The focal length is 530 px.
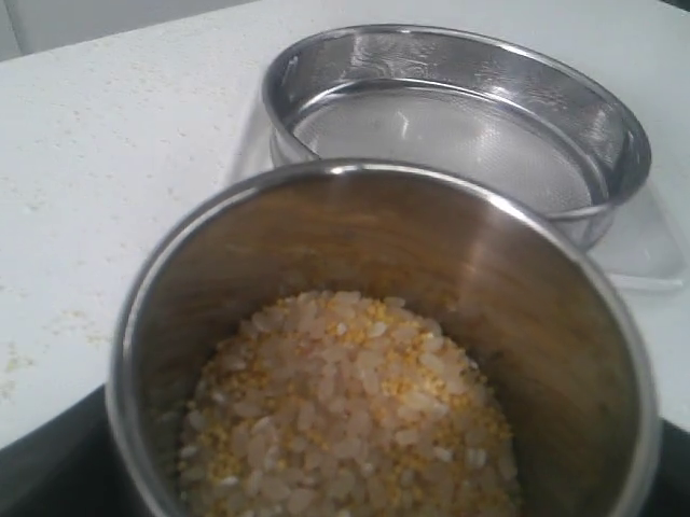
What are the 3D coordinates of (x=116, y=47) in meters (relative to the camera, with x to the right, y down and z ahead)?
(-0.171, -0.141, 0.404)

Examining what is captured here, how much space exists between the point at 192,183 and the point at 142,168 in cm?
3.1

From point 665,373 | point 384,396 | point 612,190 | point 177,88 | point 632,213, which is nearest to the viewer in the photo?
point 384,396

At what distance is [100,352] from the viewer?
224 millimetres

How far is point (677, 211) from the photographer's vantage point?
333 millimetres

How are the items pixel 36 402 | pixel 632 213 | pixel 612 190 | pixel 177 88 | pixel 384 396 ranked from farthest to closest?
pixel 177 88, pixel 632 213, pixel 612 190, pixel 36 402, pixel 384 396

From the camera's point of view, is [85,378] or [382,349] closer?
[382,349]

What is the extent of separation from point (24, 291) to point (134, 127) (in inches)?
5.25

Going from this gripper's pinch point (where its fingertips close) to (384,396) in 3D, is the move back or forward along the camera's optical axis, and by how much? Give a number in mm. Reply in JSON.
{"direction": "back", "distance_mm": 28}

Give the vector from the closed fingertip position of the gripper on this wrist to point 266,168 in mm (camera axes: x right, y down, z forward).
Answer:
(-47, -71, 195)

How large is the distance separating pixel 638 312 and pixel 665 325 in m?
0.013

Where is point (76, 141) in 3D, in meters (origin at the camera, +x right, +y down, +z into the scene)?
(-0.160, -0.056, 0.320)

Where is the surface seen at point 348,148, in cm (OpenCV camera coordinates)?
(0.3, -5.4, 33.1)

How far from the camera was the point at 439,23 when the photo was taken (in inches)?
20.23

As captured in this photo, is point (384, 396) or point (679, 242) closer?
point (384, 396)

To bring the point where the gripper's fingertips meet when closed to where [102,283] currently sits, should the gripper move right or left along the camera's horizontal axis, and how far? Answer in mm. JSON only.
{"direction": "left", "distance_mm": 114}

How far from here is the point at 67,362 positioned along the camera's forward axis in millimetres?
219

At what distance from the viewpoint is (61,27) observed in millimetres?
778

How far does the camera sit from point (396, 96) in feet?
1.266

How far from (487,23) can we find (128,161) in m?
0.380

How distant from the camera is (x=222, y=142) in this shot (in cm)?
33.6

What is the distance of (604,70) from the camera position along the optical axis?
0.468 meters

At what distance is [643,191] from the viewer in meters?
0.328

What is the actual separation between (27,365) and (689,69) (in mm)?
557

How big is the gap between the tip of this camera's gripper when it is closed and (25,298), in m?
0.186

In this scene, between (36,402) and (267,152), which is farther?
(267,152)
